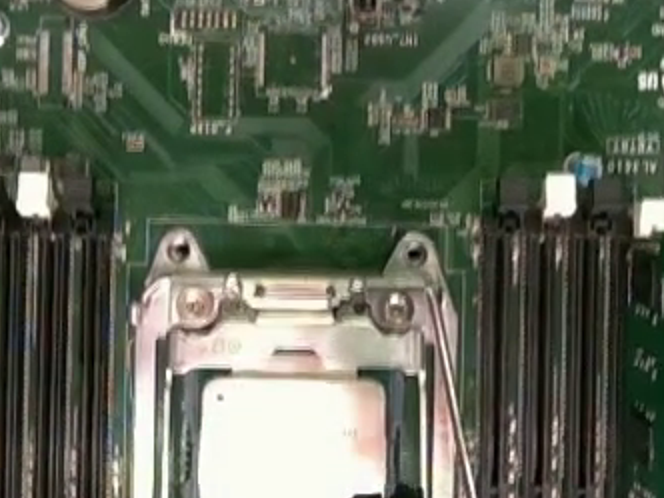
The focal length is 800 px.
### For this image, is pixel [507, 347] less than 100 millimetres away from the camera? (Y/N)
N.

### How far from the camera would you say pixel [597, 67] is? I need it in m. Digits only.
0.187

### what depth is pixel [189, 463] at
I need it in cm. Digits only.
18.8

